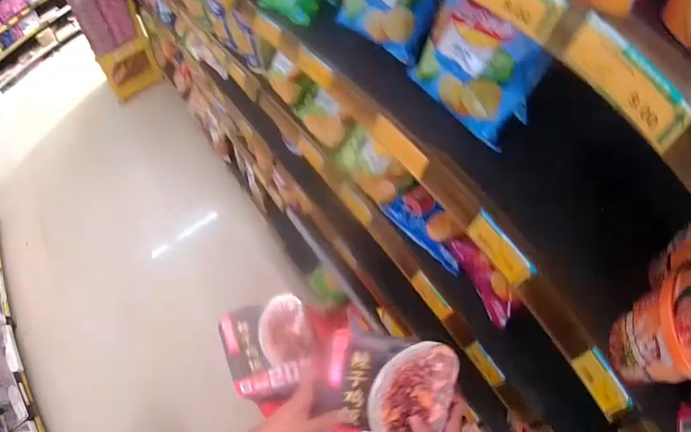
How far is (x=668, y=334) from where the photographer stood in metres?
0.23

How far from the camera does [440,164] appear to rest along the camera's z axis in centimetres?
44.5

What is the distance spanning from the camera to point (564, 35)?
20.1 cm

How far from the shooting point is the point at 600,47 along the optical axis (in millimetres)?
185

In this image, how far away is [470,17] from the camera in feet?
1.24

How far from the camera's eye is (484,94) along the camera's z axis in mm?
412

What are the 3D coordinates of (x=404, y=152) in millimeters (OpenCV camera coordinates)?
(73, -79, 468)

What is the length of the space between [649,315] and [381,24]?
0.48m

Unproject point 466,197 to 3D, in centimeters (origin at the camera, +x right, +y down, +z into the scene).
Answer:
(14.2, -2.3, 43.6)

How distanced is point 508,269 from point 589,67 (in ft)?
0.84

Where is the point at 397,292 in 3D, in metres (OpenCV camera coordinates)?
(0.118, 0.172, 0.851)

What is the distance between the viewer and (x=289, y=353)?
0.66 meters

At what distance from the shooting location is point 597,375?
0.33 m

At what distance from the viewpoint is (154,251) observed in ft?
7.24
